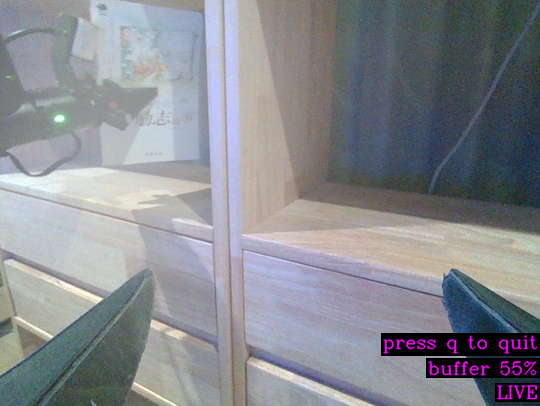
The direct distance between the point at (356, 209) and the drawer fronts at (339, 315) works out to 18.2 cm.
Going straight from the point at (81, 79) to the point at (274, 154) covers 24.4 cm.
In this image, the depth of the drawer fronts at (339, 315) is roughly 38.1 cm.
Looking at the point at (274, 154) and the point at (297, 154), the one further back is the point at (297, 154).
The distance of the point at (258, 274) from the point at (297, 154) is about 19.6 cm.
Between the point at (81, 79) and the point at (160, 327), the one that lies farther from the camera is the point at (160, 327).
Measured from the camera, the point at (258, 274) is 42.0 cm away.
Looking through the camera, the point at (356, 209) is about 51.5 cm away.
